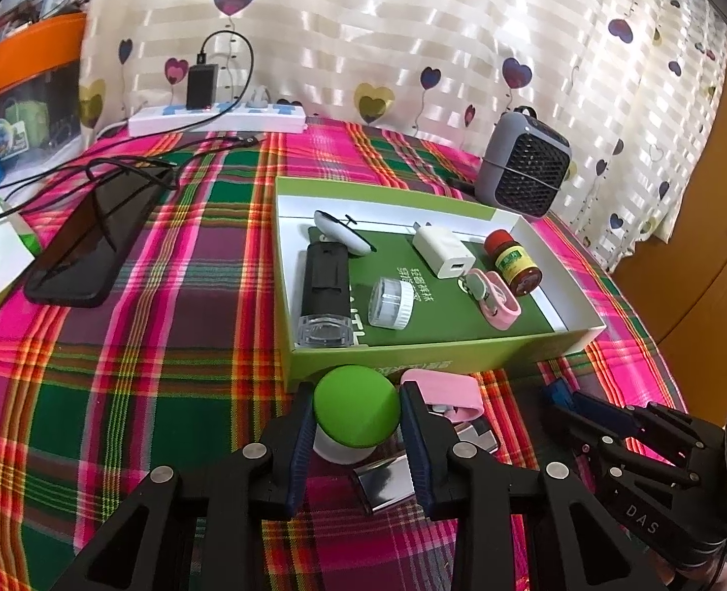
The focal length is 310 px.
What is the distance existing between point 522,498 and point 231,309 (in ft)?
0.513

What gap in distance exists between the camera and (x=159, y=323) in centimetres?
14.0

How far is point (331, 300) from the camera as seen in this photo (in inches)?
5.98

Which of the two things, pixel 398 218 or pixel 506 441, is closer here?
pixel 506 441

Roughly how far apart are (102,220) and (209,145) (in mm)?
183

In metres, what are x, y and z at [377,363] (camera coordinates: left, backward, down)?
(-0.006, -0.130, 0.029)

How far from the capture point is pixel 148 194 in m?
0.199

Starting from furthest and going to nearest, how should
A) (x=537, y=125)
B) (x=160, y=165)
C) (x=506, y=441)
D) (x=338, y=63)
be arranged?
(x=338, y=63)
(x=537, y=125)
(x=160, y=165)
(x=506, y=441)

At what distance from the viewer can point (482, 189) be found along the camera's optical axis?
343mm

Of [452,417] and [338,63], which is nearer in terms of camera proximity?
[452,417]

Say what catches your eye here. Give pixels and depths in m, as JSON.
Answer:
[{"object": "shiny flat metal case", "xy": [387, 481], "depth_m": 0.110}, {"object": "white round jar", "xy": [392, 303], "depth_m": 0.158}, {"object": "green lid", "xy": [356, 415], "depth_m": 0.105}, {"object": "long black slab", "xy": [92, 239], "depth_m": 0.153}, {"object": "green box", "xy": [407, 356], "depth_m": 0.132}, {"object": "white power strip", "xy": [217, 118], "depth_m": 0.331}]

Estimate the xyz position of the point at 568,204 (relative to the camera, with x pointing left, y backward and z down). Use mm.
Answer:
(-533, -662, -242)

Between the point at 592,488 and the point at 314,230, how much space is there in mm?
267

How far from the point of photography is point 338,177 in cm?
29.6

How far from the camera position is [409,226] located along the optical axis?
10.19 inches

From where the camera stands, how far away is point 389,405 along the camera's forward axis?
4.30 inches

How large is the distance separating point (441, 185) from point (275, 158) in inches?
7.87

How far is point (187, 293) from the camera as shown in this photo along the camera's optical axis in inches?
6.22
